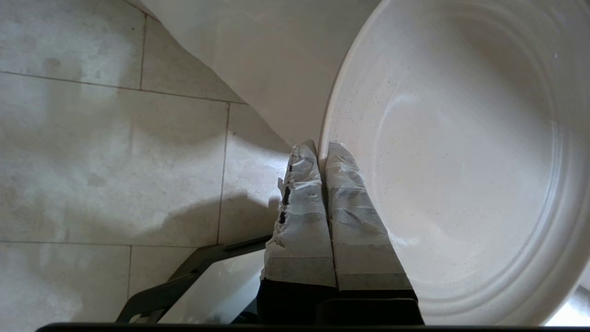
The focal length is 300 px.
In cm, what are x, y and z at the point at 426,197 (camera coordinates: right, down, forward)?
(7.6, 1.6, 17.5)

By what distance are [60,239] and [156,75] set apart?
39.0 cm

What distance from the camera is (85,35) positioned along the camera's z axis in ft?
1.913

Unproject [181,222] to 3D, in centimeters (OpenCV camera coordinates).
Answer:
(-25.2, 11.7, 65.7)

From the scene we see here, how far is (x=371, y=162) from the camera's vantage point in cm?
16.0

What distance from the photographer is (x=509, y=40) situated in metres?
0.162

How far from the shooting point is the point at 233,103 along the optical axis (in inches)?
25.90

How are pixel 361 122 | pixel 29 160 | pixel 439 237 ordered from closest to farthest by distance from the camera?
pixel 361 122 → pixel 439 237 → pixel 29 160

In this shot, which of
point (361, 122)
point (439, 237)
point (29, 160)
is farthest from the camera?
point (29, 160)

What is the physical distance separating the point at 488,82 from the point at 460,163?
0.049 m

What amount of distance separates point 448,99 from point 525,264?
11.4cm

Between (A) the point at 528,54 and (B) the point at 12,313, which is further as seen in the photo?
(B) the point at 12,313

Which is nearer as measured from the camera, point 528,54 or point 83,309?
point 528,54

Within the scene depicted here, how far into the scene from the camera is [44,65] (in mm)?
571

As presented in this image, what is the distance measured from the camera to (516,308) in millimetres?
171

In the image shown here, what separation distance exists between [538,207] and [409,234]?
0.092 m

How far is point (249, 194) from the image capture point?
0.683 meters

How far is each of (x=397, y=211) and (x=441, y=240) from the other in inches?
1.45

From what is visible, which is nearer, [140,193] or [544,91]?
[544,91]

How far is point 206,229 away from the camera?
670 mm

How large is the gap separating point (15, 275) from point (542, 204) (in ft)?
2.796

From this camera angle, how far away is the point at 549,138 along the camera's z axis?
0.606ft

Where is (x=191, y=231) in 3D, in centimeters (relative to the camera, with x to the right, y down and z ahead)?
(-23.4, 13.7, 66.3)
